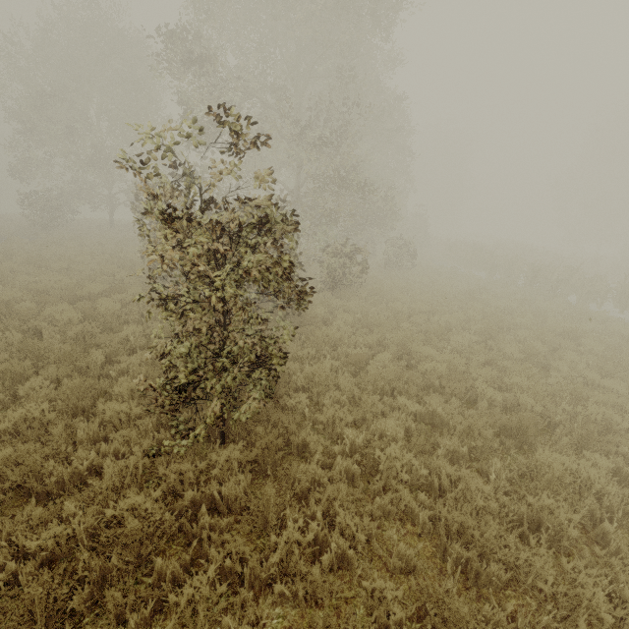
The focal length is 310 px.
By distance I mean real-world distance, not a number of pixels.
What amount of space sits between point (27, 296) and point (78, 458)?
7669mm

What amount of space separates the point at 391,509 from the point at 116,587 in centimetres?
304

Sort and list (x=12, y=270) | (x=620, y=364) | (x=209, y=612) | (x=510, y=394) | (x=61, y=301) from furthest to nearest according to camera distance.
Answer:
(x=12, y=270) → (x=61, y=301) → (x=620, y=364) → (x=510, y=394) → (x=209, y=612)

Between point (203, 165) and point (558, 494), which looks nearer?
point (558, 494)

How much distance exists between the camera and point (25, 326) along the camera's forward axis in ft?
23.0

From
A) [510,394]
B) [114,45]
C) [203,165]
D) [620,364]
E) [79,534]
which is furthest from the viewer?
[114,45]

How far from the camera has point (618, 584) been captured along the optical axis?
3.17 metres

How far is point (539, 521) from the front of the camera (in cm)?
395

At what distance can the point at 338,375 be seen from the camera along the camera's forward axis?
6.68 m

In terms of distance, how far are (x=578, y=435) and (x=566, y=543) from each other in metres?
2.33

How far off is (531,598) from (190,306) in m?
4.94

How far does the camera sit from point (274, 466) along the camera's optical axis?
184 inches

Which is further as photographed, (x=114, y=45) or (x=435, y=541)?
(x=114, y=45)

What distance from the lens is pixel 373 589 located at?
3256mm

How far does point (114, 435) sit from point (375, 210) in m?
17.7

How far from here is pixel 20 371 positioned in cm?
565

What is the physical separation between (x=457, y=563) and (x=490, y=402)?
3.67m

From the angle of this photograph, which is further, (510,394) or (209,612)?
(510,394)

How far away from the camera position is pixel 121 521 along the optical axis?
11.6 feet

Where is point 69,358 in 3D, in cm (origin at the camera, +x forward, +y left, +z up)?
(623, 486, -87)

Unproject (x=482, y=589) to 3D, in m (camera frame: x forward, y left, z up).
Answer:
(3.39, -1.81, -2.96)
